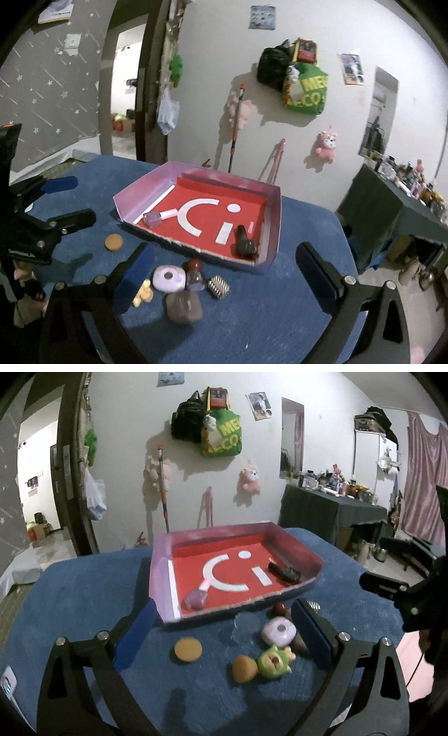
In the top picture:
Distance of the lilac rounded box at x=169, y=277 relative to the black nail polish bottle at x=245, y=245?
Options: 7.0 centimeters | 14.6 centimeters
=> 14.6 centimeters
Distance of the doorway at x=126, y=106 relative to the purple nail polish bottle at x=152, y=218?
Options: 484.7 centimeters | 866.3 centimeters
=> 484.7 centimeters
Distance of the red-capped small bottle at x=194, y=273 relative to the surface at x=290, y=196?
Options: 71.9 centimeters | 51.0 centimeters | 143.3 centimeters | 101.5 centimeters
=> 143.3 centimeters
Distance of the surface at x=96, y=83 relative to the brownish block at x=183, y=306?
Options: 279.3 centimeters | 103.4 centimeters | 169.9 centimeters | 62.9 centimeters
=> 103.4 centimeters
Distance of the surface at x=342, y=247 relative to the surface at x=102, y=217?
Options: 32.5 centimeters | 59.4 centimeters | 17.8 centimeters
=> 59.4 centimeters
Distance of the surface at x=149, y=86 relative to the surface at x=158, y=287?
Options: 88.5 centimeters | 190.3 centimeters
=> 88.5 centimeters
